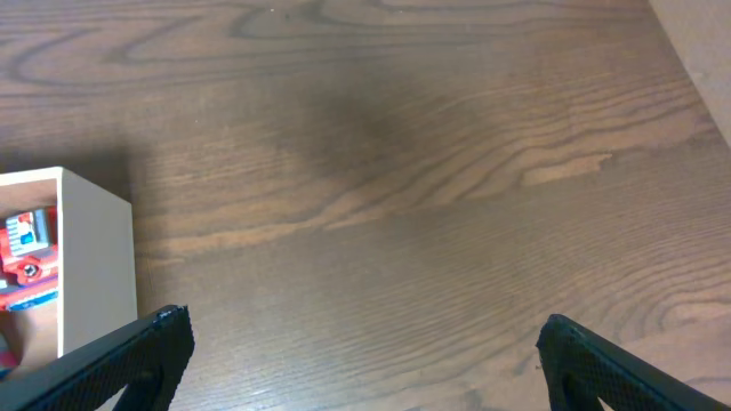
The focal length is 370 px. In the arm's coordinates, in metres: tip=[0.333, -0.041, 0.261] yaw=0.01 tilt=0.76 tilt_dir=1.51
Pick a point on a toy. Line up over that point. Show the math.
Toy: at (29, 244)
Going straight down, the gripper lands at: (343, 332)
Offset right in the image ≈ -0.233 m
Offset up in the image ≈ 0.058 m
Image right, in the arm's axes = (cos(yaw), sin(yaw)) = (cos(0.01), sin(0.01)) = (1.000, 0.010)
Image up, in the arm's axes = (-sin(yaw), cos(yaw)) = (-0.010, 1.000)
Move = offset right × image right + offset up × image up = -0.233 × (1.000, 0.010) + 0.058 × (-0.010, 1.000) = (-0.234, 0.056) m
Target = tip + move = (0.333, -0.041) + (-0.234, 0.056) = (0.099, 0.015) m
Distance to move = √((-0.234)² + 0.056²) = 0.241 m
Already lined up (within 0.02 m)? 0.241 ≥ 0.02, so no
